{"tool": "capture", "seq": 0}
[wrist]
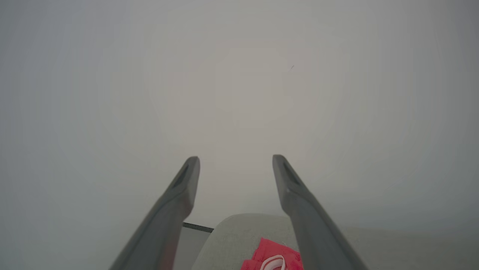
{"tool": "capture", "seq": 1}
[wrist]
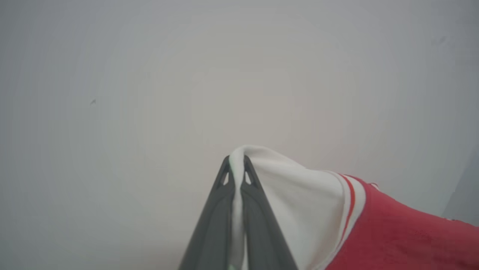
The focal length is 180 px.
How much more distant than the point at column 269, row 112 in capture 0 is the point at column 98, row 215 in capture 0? 139 millimetres
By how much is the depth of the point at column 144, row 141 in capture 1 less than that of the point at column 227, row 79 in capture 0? 193 millimetres
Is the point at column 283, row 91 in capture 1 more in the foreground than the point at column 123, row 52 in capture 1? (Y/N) N
